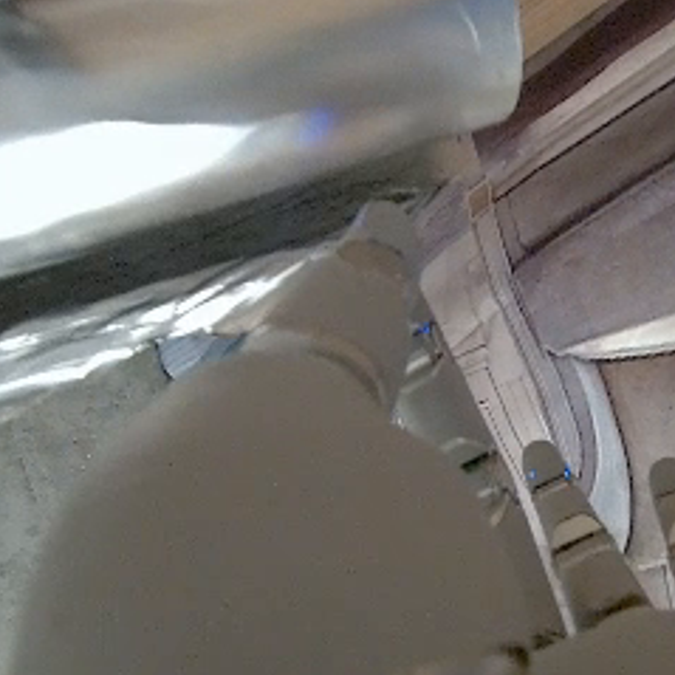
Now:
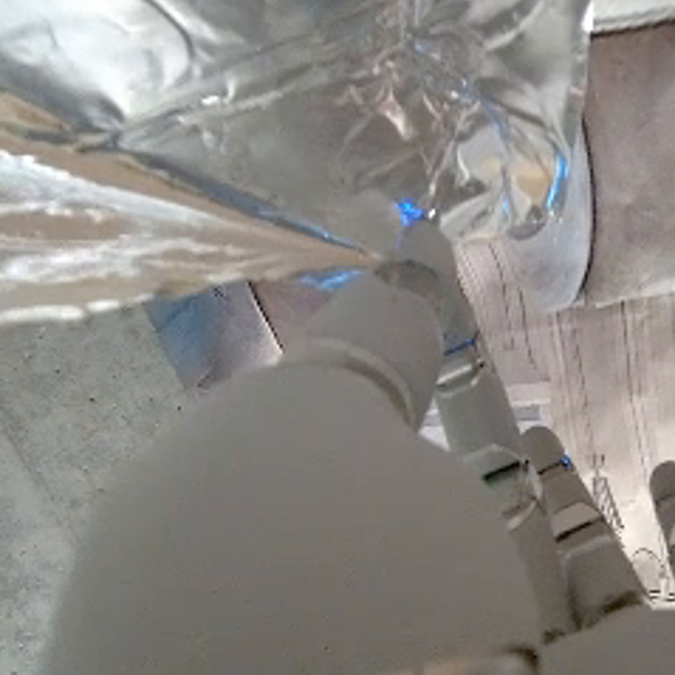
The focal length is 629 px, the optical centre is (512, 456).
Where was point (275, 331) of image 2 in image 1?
hidden
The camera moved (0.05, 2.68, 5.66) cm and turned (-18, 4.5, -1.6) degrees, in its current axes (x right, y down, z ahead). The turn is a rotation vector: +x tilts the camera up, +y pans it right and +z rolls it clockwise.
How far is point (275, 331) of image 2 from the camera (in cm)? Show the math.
In image 1: hidden, so can't triangulate
Depth ≈ 70.2 cm
